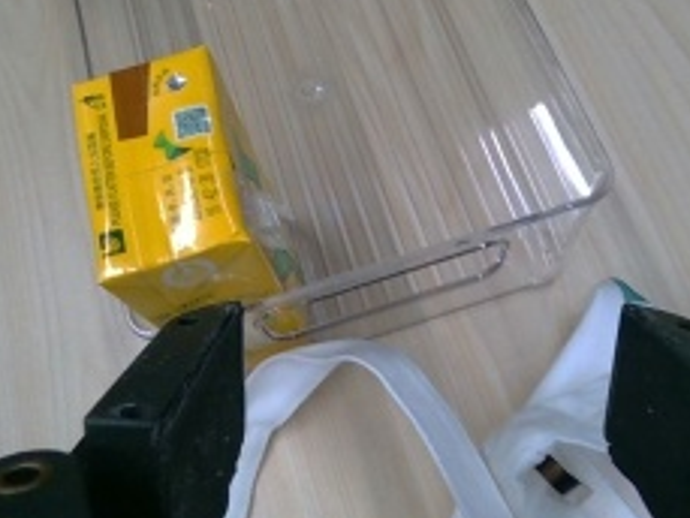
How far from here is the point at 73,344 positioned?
0.920ft

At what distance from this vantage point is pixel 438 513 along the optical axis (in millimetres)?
239

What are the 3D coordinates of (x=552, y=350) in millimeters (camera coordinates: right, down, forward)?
(83, 37, 257)

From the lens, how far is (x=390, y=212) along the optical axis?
0.290 m

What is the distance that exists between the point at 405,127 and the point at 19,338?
19.4cm

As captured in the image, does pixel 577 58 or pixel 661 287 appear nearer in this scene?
pixel 661 287

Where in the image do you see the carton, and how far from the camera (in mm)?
(170, 209), 169 mm

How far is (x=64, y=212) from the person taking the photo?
12.07 inches

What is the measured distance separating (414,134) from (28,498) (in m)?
0.263

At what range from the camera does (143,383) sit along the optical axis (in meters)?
0.075

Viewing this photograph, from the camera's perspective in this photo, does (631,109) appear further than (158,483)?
Yes

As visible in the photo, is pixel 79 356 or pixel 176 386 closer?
pixel 176 386

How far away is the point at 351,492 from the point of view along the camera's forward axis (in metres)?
0.246

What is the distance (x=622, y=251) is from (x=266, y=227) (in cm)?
15.8

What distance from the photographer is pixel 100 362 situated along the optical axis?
27.6cm

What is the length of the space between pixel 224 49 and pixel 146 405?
293mm

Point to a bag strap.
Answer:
(390,390)

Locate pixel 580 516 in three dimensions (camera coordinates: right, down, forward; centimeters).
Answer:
(8.1, 8.9, 21.7)

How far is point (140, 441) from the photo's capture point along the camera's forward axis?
67mm
